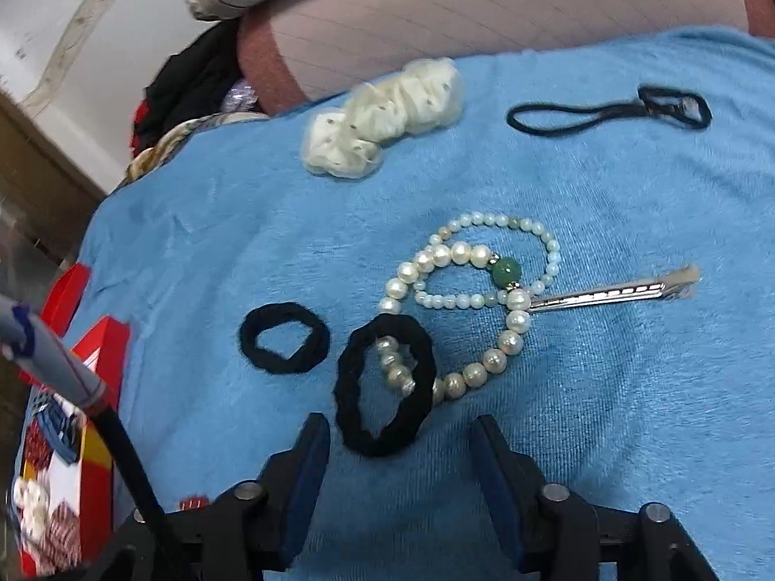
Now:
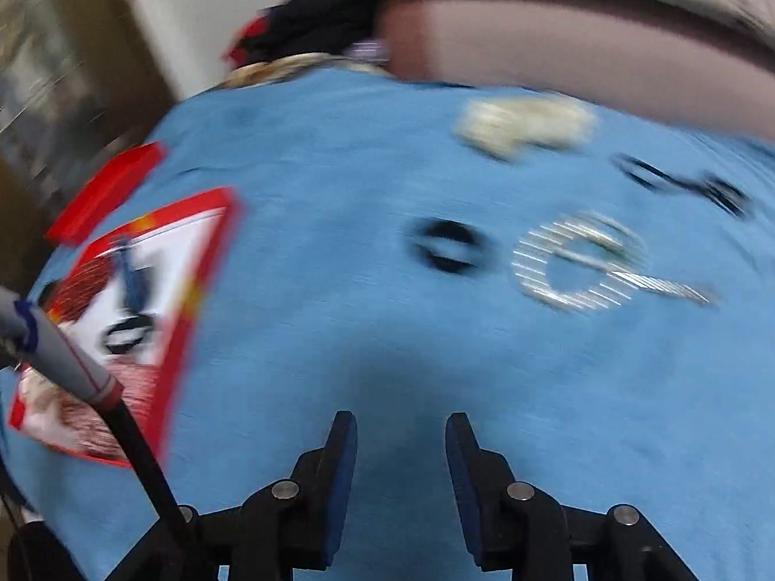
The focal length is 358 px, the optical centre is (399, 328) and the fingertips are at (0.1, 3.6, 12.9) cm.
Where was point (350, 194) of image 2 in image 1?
[204, 287]
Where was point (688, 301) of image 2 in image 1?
[642, 301]
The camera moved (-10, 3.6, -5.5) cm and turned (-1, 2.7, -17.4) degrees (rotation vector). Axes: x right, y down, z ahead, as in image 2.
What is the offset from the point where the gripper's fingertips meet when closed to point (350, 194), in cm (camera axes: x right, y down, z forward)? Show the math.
Same point in image 1: (204, 287)
Lens distortion: too large to triangulate
Estimated depth: about 29.0 cm
Right of the camera: about -4.2 cm
Down from the camera: about -11.6 cm
From the fingertips = (right, down, depth) - fingertips = (-4.2, -11.6, 29.0) - (0.1, 3.6, 12.9) = (-4.3, -15.2, 16.1) cm
Is that point where the fingertips would close? no
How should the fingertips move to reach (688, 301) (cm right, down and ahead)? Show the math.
Same point in image 1: (642, 301)
Lens distortion: too large to triangulate
Estimated depth: about 18.1 cm
Right of the camera: about 19.4 cm
Down from the camera: about -1.8 cm
From the fingertips = (right, down, depth) - fingertips = (19.4, -1.8, 18.1) - (0.1, 3.6, 12.9) = (19.3, -5.4, 5.2) cm
Is that point where the fingertips would close? no
